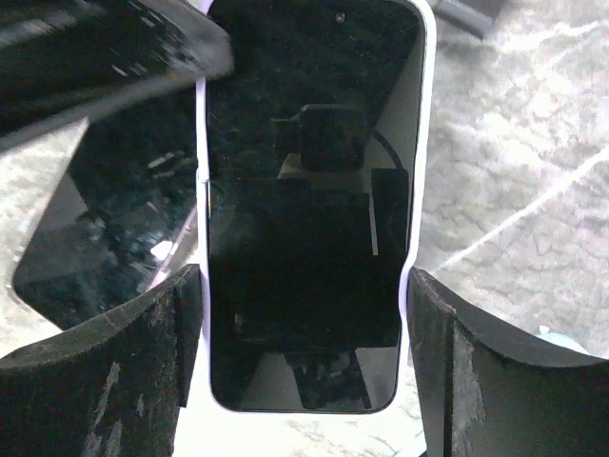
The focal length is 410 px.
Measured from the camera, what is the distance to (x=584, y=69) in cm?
17.1

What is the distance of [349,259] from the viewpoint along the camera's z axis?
139 mm

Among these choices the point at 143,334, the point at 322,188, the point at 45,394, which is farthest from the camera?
the point at 322,188

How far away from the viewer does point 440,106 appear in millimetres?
184

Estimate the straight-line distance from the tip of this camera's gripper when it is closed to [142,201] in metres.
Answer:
0.103

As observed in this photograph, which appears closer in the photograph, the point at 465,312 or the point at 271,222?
the point at 465,312

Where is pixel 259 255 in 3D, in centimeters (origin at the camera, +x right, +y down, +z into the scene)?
(-1.5, 0.9, 13.9)

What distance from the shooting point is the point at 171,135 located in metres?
0.200

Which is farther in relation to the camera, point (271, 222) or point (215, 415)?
point (215, 415)

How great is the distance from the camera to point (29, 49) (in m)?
0.098

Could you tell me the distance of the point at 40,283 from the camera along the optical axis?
0.722ft

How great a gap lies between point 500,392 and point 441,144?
0.137 m

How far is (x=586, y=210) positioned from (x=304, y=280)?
0.131 metres

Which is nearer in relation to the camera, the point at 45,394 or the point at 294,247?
the point at 45,394

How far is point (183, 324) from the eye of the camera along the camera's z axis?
0.121 m

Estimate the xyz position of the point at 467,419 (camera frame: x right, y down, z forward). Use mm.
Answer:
(35, 40, 86)

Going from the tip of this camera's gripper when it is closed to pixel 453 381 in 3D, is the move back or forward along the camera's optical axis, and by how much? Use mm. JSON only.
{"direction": "back", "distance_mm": 54}

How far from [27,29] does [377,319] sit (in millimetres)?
126

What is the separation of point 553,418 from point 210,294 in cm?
11.0

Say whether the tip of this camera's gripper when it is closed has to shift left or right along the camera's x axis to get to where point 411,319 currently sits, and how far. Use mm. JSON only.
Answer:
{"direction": "right", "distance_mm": 35}

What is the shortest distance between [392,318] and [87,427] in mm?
98

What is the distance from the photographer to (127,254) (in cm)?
20.9

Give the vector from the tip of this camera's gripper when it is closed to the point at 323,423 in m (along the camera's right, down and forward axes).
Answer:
(0.007, 0.078, 0.054)

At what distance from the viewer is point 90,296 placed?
215 mm

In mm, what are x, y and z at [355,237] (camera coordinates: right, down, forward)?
(17, 3, 138)

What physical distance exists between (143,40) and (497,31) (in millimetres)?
151

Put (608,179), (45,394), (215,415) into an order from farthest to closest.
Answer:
(215,415)
(608,179)
(45,394)
